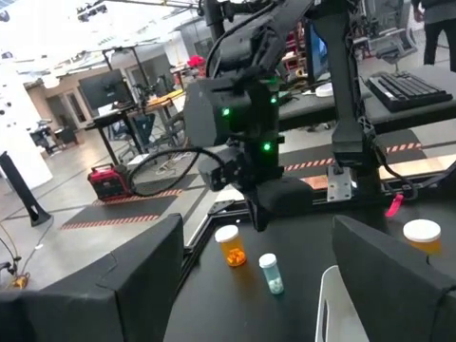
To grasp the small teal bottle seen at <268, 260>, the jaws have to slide right.
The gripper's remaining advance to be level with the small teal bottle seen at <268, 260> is 31 cm.
